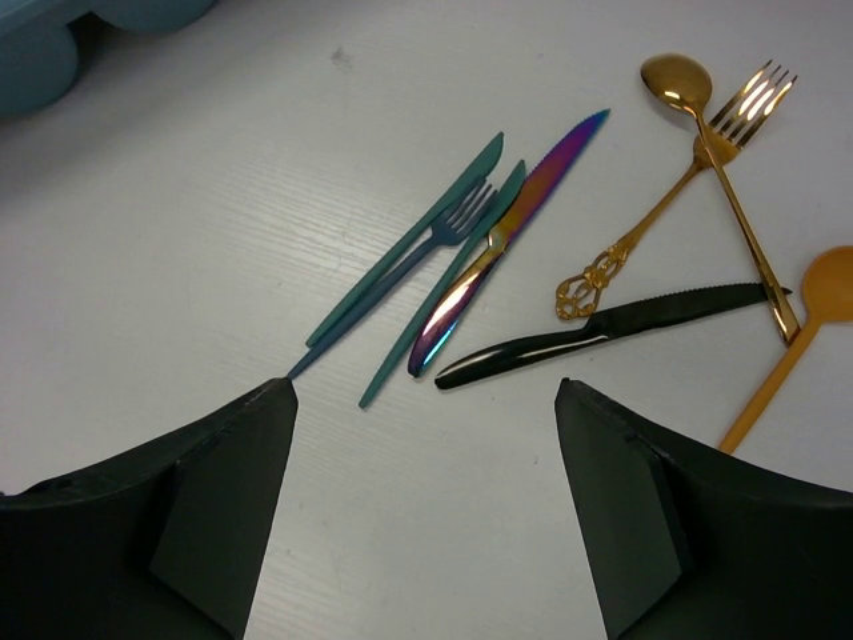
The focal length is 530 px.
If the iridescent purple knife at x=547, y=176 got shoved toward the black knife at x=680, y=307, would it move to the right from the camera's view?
yes
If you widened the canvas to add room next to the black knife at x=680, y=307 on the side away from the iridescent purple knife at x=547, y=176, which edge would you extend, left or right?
right
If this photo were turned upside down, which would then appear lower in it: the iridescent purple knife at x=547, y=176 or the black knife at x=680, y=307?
the iridescent purple knife
